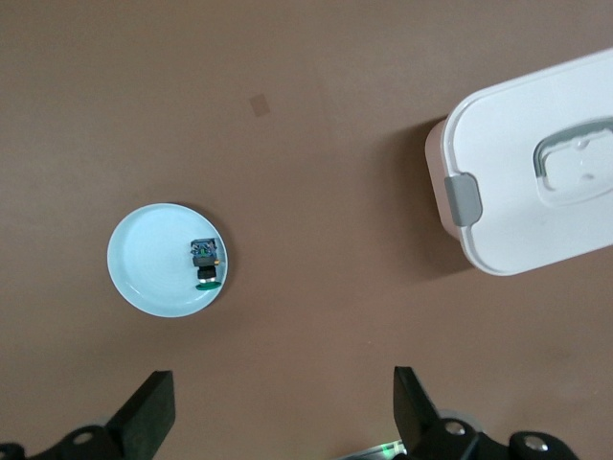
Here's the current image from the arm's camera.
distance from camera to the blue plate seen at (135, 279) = 23.5 inches
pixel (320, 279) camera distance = 24.3 inches
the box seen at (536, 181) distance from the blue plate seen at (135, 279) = 23.4 inches
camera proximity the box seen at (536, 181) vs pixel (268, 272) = the box seen at (536, 181)
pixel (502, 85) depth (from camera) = 16.8 inches
